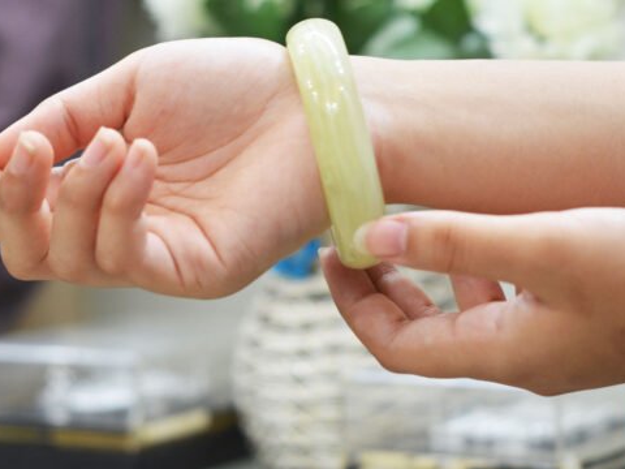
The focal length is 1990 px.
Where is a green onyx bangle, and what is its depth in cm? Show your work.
Pixel: (337, 133)
Endpoints: (314, 18), (366, 266)
Span in pixels = sqrt((366 - 314)^2 + (266 - 18)^2) = 253 px
Real span ≈ 8.1 cm
Depth = focal length * real span / span in pixels = 1990 * 8.1 / 253 = 63.7 cm
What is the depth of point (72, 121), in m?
0.68
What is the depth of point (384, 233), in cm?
60.1
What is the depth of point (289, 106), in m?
0.68
